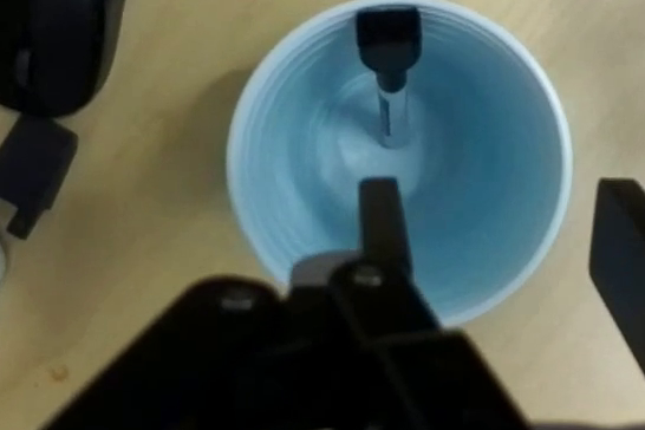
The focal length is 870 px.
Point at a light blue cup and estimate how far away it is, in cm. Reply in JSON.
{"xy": [480, 168], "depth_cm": 32.4}
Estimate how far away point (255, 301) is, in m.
0.118
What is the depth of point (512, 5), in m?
0.359
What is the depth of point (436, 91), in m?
0.333
